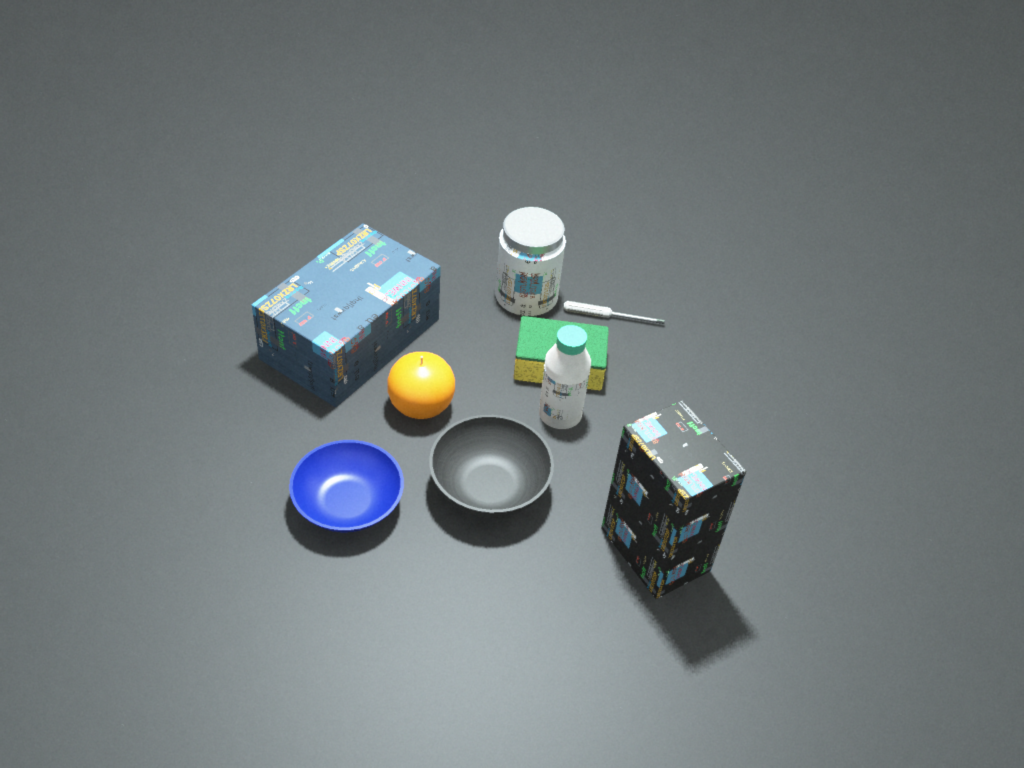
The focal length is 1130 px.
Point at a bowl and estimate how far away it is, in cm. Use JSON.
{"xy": [346, 485], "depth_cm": 113.6}
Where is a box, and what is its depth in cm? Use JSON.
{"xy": [347, 313], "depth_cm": 118.9}
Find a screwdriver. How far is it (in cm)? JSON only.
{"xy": [602, 311], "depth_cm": 132.5}
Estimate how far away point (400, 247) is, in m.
1.266
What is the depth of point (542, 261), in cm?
125.9
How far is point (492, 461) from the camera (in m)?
1.169
